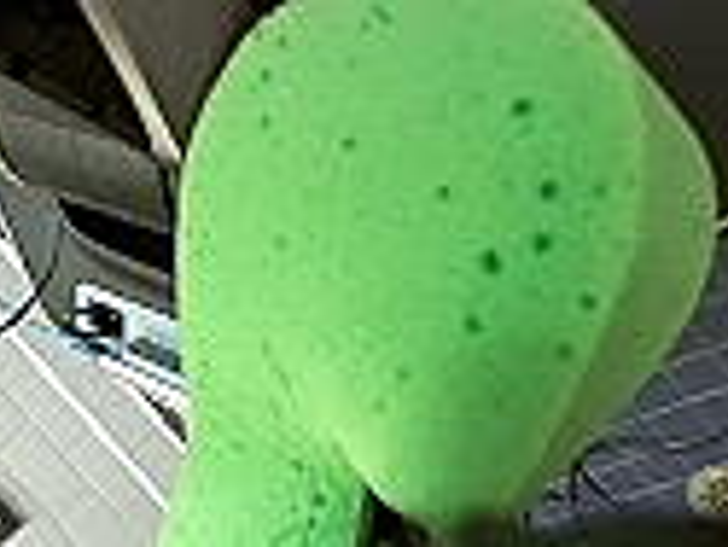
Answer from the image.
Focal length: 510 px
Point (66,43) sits 17 cm from the camera.
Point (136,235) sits 36 cm from the camera.
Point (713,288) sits 57 cm from the camera.
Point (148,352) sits 39 cm from the camera.
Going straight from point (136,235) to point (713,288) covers 57 cm.
